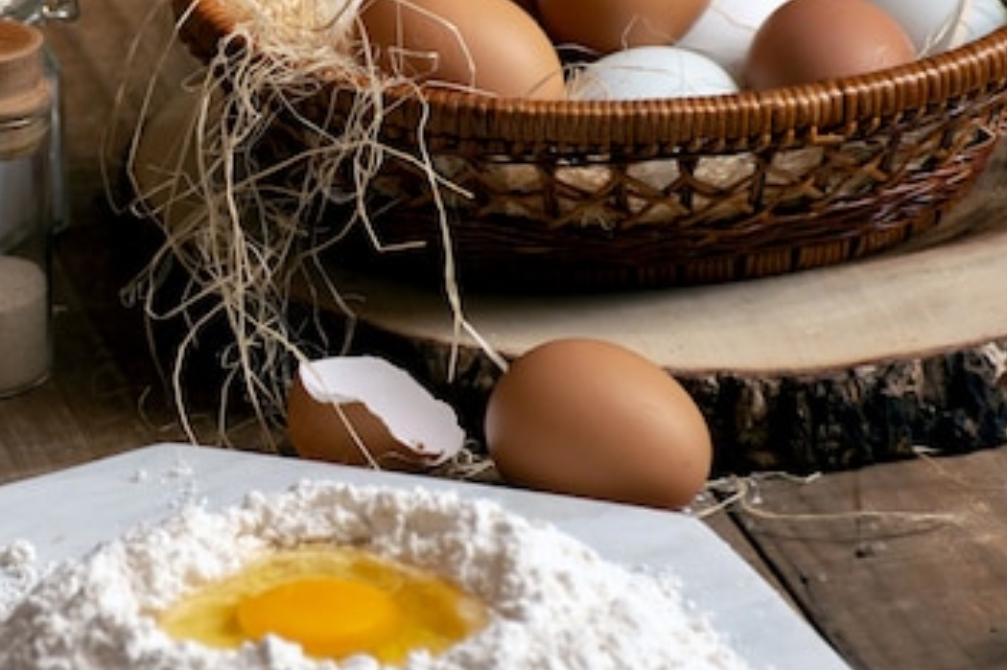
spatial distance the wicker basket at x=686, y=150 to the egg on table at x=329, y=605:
0.196 m.
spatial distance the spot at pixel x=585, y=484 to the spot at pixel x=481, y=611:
0.102 m.
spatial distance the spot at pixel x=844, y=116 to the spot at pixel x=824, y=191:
0.038 m.
